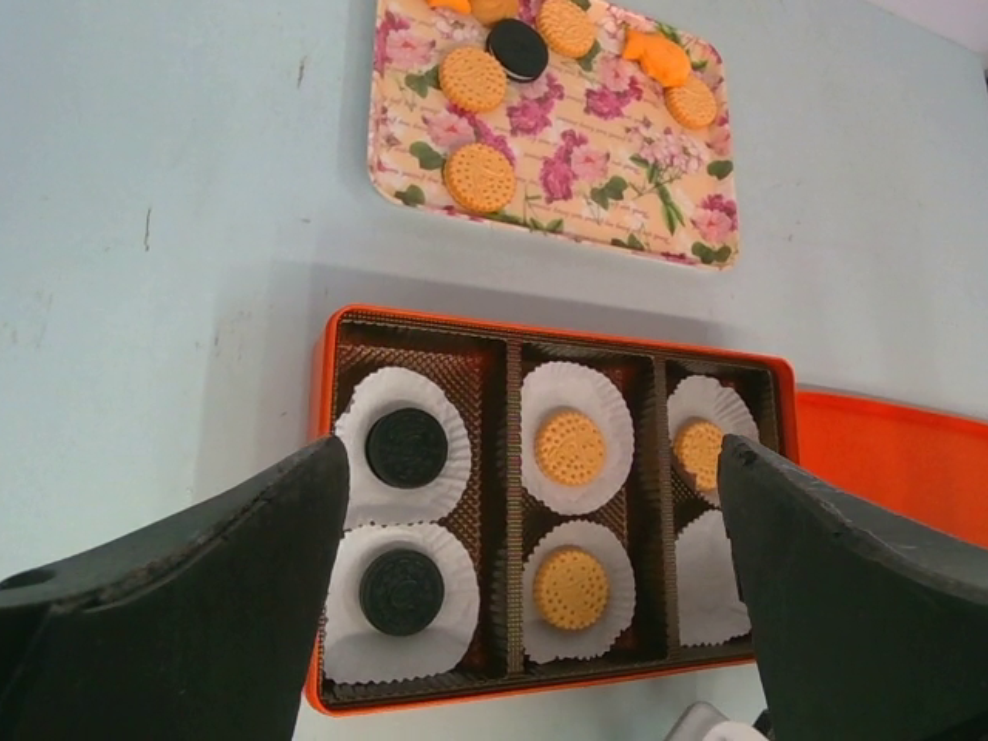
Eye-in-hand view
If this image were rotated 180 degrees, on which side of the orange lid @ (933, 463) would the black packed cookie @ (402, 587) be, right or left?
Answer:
Right.
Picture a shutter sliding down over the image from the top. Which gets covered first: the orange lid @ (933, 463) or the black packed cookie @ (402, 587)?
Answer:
The orange lid.
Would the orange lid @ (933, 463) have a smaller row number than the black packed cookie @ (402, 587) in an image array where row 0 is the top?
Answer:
Yes.
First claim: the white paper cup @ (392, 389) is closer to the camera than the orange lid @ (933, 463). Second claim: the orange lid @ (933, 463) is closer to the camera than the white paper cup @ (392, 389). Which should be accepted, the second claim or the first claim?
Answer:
The first claim.
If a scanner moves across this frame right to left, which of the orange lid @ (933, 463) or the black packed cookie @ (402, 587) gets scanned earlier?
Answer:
The orange lid.
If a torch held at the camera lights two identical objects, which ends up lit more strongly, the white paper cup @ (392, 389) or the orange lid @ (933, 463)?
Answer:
The white paper cup.
